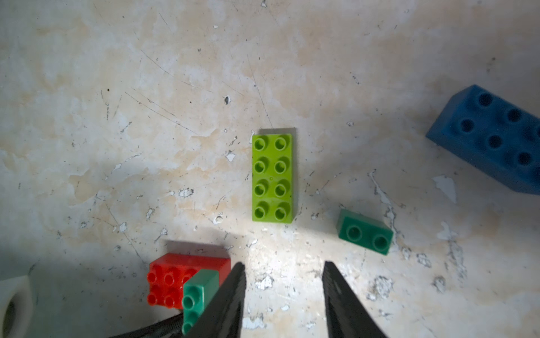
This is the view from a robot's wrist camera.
Prompt: i want the lime brick located at column 272, row 177 where the blue brick located at column 490, row 140 is. how far left/right, up/down and forward/back in camera terms? In cm, please.
Response: right 12.8; up 2.2; back 3.3

Prompt: Is the lime brick located at column 272, row 177 narrow enough to fit between gripper fingers opened all the way to 2 cm?
Response: no

